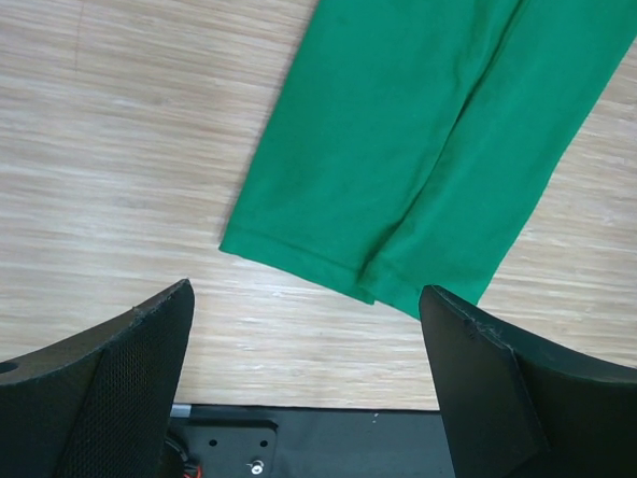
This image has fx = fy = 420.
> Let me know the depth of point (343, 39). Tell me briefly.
Around 277 mm.
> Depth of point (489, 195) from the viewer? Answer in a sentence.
It's 324 mm away.
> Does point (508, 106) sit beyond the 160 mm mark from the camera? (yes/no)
yes
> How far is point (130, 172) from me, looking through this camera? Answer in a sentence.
Point (130, 172) sits about 277 mm away.
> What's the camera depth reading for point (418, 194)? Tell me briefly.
Somewhere near 316 mm.
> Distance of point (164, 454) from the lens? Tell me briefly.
304 mm or so.
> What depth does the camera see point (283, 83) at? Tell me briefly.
Around 279 mm.
